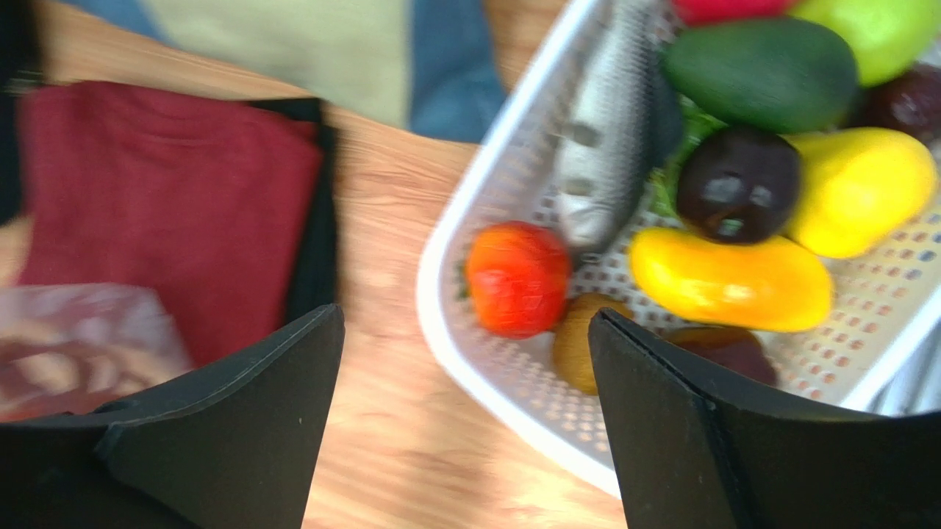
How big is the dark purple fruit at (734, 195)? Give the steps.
Real size ≈ 6.2 cm
Edges: (719, 242), (757, 129)
Size in pixels = √((757 − 719)² + (242 − 129)²) = 119 px
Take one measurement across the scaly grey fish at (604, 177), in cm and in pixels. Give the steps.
Real size ≈ 13.9 cm
Edges: (573, 260), (654, 45)
Size in pixels = √((654 − 573)² + (260 − 45)²) = 230 px
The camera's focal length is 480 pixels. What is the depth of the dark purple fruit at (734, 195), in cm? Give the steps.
Distance from the camera = focal length × real size ÷ size in pixels = 480 × 6.2 ÷ 119 = 25.0 cm
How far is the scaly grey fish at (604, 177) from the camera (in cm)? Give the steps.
Distance from the camera = focal length × real size ÷ size in pixels = 480 × 13.9 ÷ 230 = 29.0 cm
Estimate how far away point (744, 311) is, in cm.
28.1
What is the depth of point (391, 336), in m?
0.389
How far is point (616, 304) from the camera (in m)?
0.310
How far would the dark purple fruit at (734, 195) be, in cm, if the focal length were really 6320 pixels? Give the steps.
Distance from the camera = focal length × real size ÷ size in pixels = 6320 × 6.2 ÷ 119 = 329.3 cm
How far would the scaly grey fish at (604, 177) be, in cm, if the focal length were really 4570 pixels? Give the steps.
Distance from the camera = focal length × real size ÷ size in pixels = 4570 × 13.9 ÷ 230 = 276.2 cm
